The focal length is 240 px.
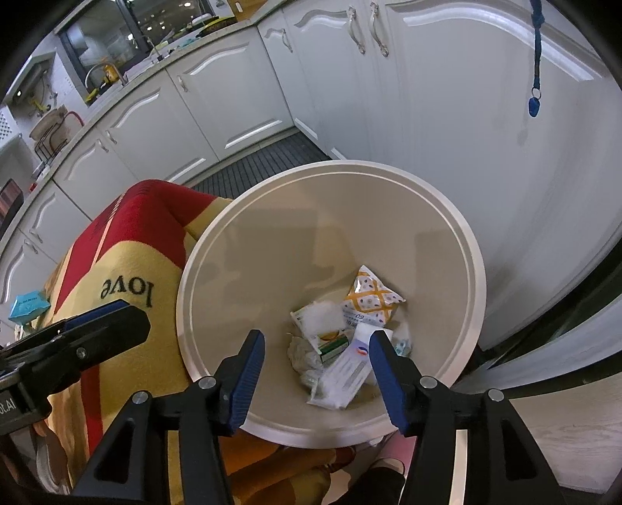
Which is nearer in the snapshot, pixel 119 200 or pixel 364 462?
pixel 119 200

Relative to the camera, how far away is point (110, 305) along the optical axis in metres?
0.122

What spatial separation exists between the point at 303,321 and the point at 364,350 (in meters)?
0.114

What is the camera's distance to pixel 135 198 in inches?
8.32

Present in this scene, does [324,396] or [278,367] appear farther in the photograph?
[278,367]

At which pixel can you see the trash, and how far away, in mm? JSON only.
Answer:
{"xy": [342, 342], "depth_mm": 351}

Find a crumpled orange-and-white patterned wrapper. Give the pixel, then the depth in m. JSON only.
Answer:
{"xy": [369, 299], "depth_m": 0.356}

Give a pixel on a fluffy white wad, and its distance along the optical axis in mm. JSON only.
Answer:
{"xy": [323, 317], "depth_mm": 385}

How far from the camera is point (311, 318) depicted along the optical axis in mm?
389

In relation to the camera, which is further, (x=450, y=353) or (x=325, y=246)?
(x=325, y=246)

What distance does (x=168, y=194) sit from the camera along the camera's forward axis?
260mm

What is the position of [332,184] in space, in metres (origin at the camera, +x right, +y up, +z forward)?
(0.022, 0.104, 0.259)

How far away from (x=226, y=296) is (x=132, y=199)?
6.55 inches

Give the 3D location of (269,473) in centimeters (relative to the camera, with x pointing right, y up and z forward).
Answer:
(-4.2, -19.1, 17.1)

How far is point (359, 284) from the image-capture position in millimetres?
368

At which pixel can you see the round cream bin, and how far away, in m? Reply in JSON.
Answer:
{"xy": [218, 272], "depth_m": 0.252}

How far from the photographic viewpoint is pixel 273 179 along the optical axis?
9.97 inches

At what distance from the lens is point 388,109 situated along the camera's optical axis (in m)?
0.363

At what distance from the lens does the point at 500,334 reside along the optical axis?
350 millimetres

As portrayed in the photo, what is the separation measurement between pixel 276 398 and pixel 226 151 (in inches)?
51.50

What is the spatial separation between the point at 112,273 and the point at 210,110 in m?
1.185
